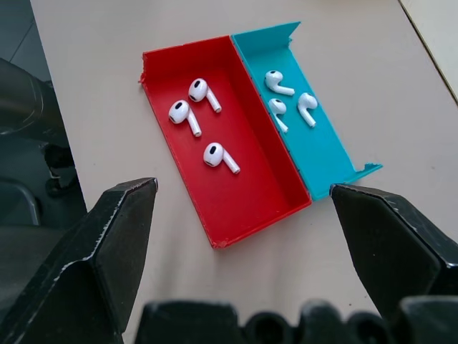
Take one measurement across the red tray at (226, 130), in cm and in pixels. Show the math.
True size ≈ 7.9 cm
Opposite edges: (172, 155), (267, 113)
Apparent size = √((267 - 172)² + (155 - 113)²) = 104 px
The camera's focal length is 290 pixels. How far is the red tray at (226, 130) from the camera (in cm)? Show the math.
Distance from the camera = focal length · true size / apparent size = 290 · 7.9 / 104 = 22.0 cm
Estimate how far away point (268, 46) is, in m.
0.266
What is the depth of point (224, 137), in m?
0.231
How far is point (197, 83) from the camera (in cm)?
23.1
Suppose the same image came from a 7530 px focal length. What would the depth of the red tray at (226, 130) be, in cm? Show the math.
Distance from the camera = focal length · true size / apparent size = 7530 · 7.9 / 104 = 572.0 cm
